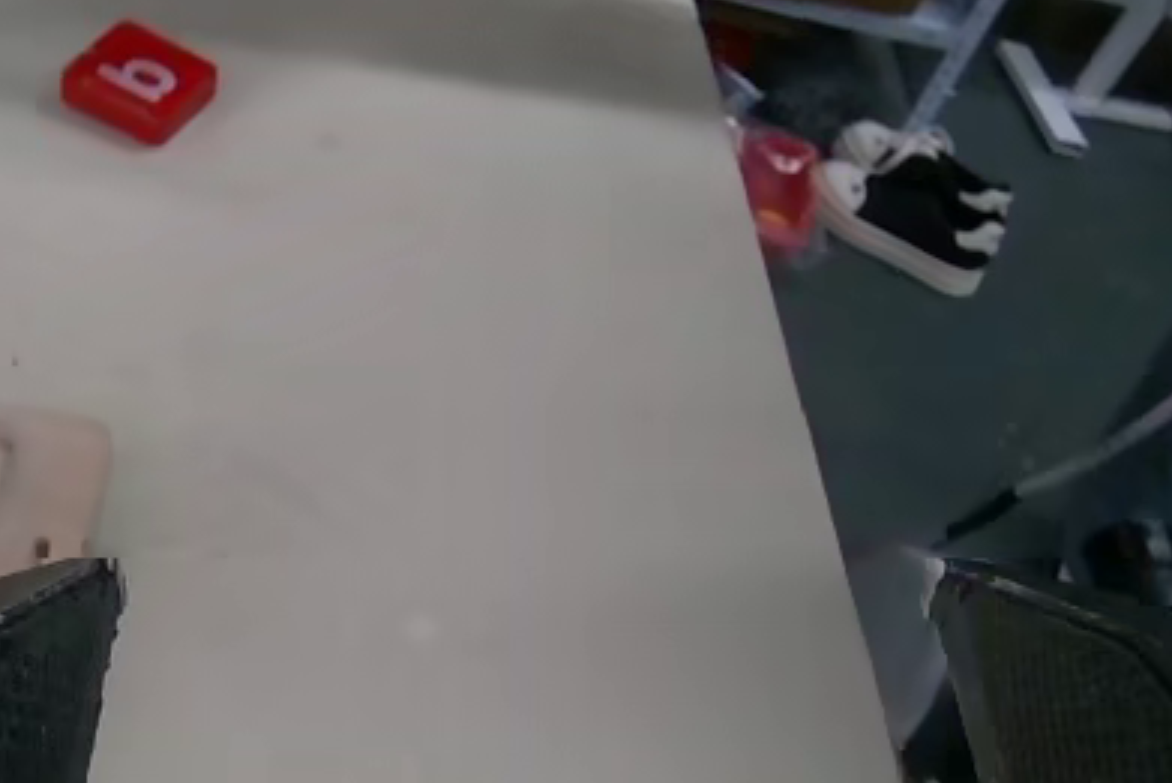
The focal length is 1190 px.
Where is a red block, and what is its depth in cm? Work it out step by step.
Pixel: (136, 82)
Endpoints: (83, 55), (196, 111)
Span in pixels = √((196 − 83)² + (111 − 55)²) = 126 px
Real span ≈ 3.2 cm
Depth = focal length × real span / span in pixels = 1190 × 3.2 / 126 = 30.2 cm
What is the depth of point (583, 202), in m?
0.320
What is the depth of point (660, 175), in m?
0.337
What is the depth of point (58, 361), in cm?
24.8
